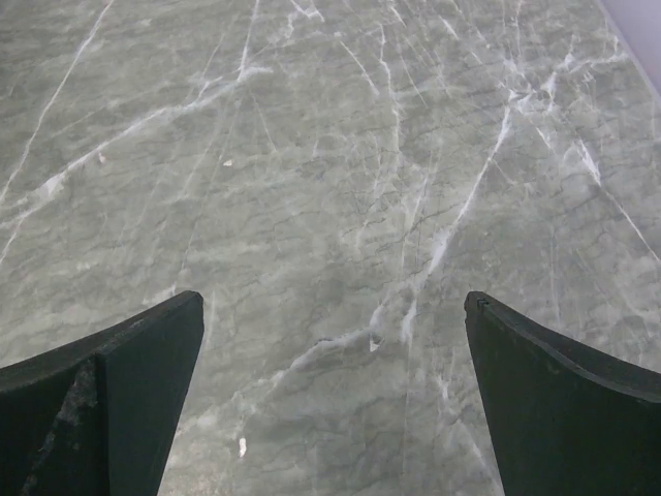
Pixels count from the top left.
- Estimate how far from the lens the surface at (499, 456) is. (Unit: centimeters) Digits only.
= 11.6
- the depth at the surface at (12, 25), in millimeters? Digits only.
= 334
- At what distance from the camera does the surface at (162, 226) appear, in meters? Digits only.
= 0.246
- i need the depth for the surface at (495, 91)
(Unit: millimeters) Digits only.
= 278
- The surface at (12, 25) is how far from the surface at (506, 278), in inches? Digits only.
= 15.1
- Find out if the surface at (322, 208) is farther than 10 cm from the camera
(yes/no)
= Yes.
